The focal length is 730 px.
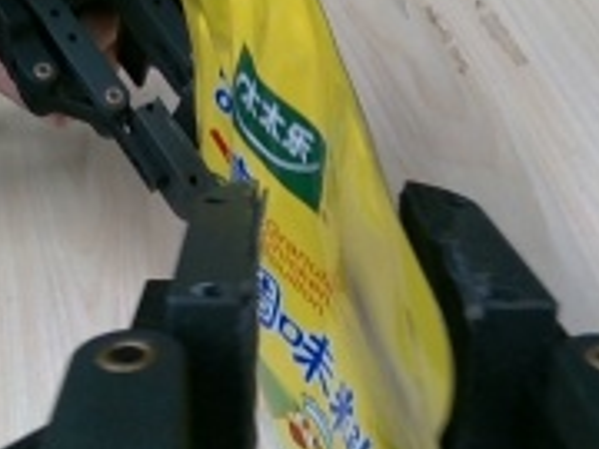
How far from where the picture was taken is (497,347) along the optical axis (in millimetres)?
79

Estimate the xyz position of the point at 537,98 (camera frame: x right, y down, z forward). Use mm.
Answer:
(105, -57, 325)

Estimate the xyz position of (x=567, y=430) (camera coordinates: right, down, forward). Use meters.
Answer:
(0.025, 0.019, 0.070)

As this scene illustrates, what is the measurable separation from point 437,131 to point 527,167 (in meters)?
0.043

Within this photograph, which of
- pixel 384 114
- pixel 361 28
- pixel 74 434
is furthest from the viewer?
pixel 361 28

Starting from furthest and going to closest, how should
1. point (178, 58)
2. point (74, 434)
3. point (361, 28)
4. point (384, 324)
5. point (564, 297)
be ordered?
1. point (361, 28)
2. point (564, 297)
3. point (178, 58)
4. point (384, 324)
5. point (74, 434)

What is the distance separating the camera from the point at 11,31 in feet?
0.729

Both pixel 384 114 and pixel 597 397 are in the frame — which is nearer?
pixel 597 397

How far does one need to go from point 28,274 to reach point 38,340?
0.036 meters

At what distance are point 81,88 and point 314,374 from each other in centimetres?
14.5

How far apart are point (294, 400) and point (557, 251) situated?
18.3 cm

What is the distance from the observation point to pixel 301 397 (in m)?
0.130

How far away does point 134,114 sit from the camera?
220 mm

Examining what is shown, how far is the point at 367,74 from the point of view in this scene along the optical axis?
353mm

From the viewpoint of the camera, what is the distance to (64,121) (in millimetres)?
367

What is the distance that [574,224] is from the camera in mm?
290

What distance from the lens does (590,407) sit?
2.63 inches

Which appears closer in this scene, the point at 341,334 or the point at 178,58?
the point at 341,334

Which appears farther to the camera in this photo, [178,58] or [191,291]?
[178,58]

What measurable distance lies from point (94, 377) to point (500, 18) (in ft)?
1.086

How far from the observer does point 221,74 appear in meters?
0.139

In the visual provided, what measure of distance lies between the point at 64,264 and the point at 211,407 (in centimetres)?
26.9

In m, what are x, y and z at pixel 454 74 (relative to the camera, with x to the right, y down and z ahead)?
(0.072, -0.071, 0.342)
